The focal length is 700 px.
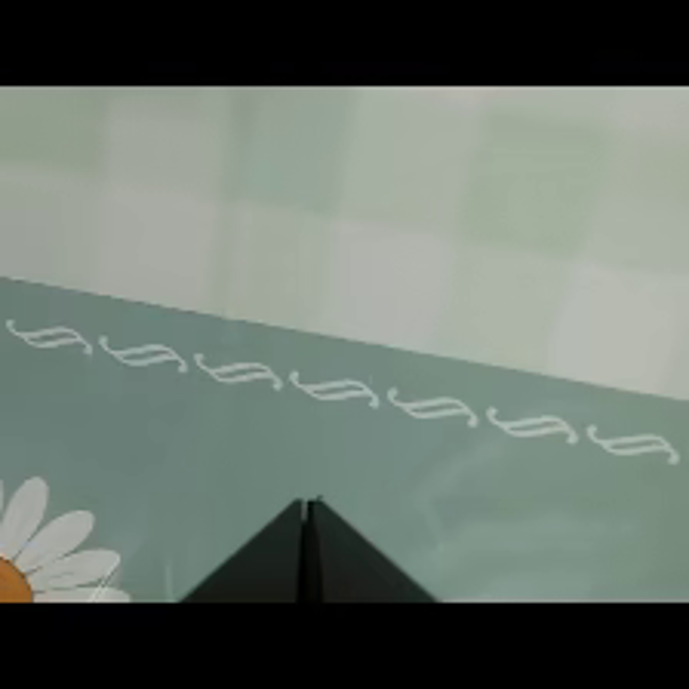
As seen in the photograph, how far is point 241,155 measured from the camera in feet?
0.83

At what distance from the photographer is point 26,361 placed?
0.931 feet

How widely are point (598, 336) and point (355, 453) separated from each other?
10.1cm

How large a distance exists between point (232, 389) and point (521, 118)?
0.14 meters

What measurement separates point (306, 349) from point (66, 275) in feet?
0.32

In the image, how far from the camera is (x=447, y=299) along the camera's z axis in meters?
0.26

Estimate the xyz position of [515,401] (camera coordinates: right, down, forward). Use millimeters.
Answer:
(82, 7, 268)

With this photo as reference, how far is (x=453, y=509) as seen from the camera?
0.28m

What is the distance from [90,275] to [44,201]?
3.1 cm

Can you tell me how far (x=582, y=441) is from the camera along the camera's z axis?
0.27 meters

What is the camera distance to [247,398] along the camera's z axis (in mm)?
280

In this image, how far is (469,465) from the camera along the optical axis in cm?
27.8

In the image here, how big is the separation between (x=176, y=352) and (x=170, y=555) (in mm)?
91

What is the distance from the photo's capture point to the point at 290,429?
11.10 inches

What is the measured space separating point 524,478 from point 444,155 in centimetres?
12.7

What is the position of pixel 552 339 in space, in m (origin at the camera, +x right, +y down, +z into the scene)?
(0.093, -0.016, 0.260)

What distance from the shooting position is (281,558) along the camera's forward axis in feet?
0.50

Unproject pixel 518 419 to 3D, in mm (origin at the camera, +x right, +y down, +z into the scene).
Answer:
(84, 14, 270)
